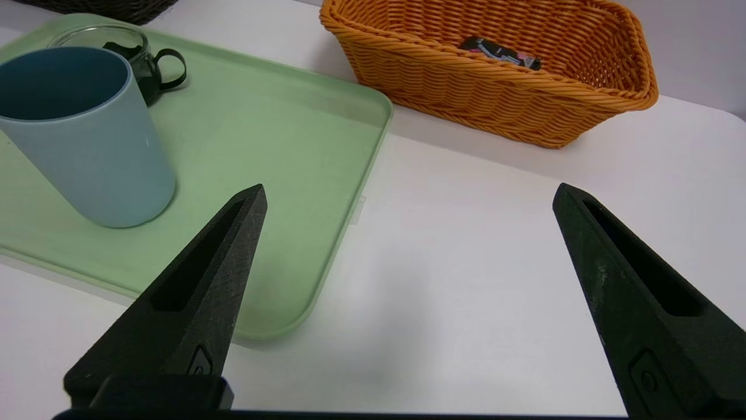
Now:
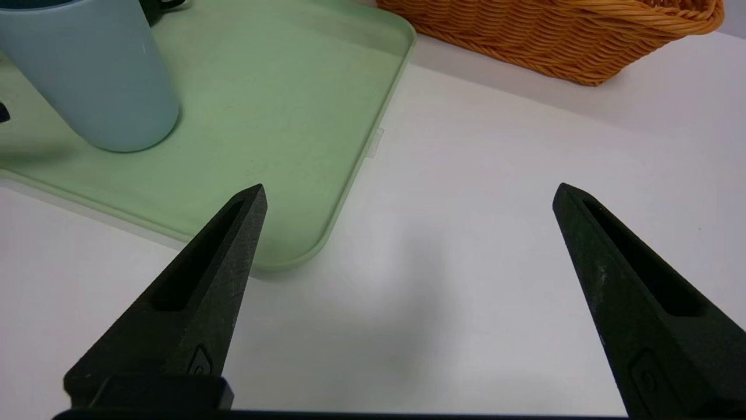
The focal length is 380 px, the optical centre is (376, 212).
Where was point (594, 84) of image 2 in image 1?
[557, 147]
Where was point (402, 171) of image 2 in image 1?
[384, 237]
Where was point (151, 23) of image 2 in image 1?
[150, 104]
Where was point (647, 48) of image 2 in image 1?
[597, 119]
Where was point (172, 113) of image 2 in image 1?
[168, 188]
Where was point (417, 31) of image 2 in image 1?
[394, 103]
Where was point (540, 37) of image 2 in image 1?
[504, 109]
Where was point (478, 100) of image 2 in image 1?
[452, 166]
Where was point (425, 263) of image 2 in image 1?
[407, 326]
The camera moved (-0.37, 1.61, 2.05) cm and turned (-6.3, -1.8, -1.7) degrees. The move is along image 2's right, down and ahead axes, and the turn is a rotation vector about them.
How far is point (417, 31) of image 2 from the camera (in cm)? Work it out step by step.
Match in image 1: (394, 103)
Lens distortion: small
With the camera's turn undone = (394, 103) rotated by (6.3, 1.8, 1.7) degrees = (411, 57)
Disparity in y = 57 - 31 = 26 px
Pixels from centre = 57 - 212 = -155 px
Depth = (focal length × move down - pixels from centre × move ahead) / disparity = (380 × 1.61 - (-155) × 2.05) / 26 = (611.8 - (-317.75)) / 26 = 929.55 / 26 = 35.8 cm
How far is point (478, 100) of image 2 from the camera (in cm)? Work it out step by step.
Match in image 1: (452, 166)
Lens distortion: small
With the camera's turn undone = (452, 166) rotated by (6.3, 1.8, 1.7) degrees = (468, 125)
Disparity in y = 125 - 100 = 25 px
Pixels from centre = 125 - 212 = -87 px
Depth = (focal length × move down - pixels from centre × move ahead) / disparity = (380 × 1.61 - (-87) × 2.05) / 25 = (611.8 - (-178.35)) / 25 = 790.15 / 25 = 31.6 cm
